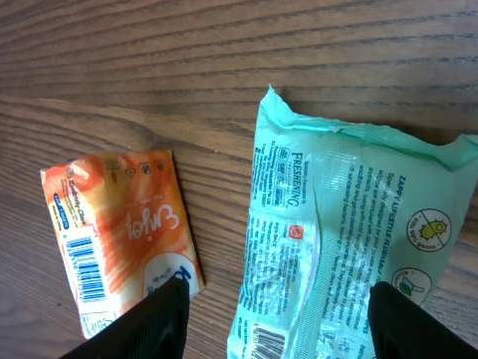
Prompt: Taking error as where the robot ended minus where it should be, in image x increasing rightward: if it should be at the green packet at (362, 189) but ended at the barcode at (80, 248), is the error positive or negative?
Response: negative

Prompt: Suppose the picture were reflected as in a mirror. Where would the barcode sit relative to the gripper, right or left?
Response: right

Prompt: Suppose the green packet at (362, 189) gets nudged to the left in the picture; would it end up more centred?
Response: yes

